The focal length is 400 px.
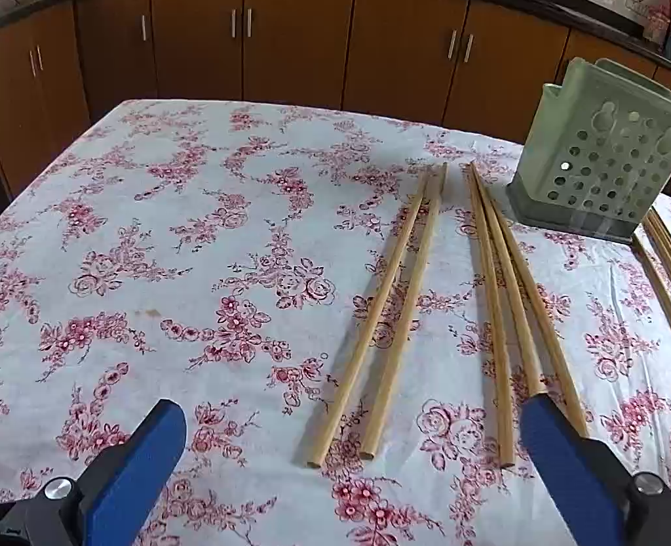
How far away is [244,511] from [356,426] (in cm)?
6.3

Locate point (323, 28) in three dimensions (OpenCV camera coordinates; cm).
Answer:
(-4.9, -82.2, 118.7)

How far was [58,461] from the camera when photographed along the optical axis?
0.141 metres

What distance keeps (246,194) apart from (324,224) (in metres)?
0.066

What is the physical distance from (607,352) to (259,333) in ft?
0.699

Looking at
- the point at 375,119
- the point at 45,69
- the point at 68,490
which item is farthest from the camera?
the point at 45,69

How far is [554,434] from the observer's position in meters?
0.086

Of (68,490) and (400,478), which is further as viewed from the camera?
(400,478)

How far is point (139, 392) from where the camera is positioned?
174 mm

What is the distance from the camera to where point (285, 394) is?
0.181 meters

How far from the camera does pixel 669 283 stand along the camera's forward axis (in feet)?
0.884

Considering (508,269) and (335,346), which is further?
(508,269)

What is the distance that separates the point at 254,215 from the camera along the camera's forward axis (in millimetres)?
273

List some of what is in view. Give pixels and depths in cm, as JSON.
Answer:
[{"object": "pale green perforated utensil holder", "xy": [605, 161], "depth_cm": 24.7}, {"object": "table", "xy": [158, 266], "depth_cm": 23.1}]

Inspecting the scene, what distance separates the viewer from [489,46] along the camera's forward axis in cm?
114.9

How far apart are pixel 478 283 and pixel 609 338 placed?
10.0cm

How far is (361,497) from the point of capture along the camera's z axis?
0.150 meters

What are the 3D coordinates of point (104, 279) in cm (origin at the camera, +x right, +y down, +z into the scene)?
(-14.1, 0.3, 21.9)
